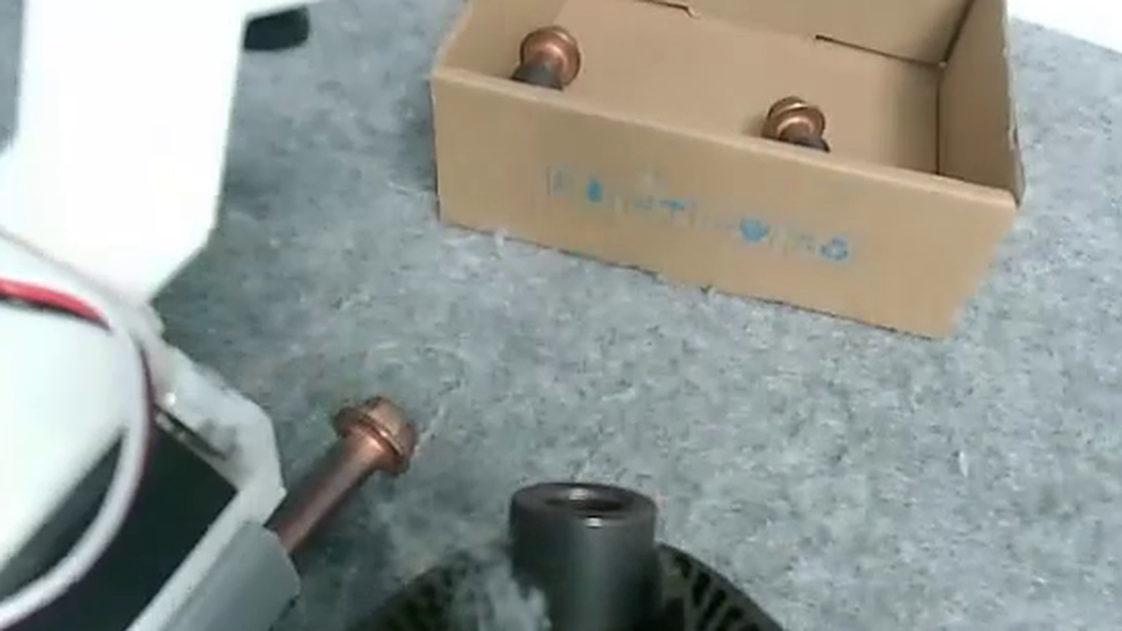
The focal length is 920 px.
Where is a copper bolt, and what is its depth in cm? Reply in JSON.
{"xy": [377, 434], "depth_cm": 20.4}
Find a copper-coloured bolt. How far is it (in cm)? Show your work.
Pixel: (549, 52)
Opposite edges: (520, 48), (581, 67)
Span in the image = sqrt((581 - 520)^2 + (67 - 48)^2) = 64 px
True span ≈ 2.0 cm
Distance from the camera = focal length * true span / span in the image = 920 * 2.0 / 64 = 28.8 cm
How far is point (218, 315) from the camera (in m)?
0.239
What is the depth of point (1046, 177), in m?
0.324
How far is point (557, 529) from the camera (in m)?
0.110
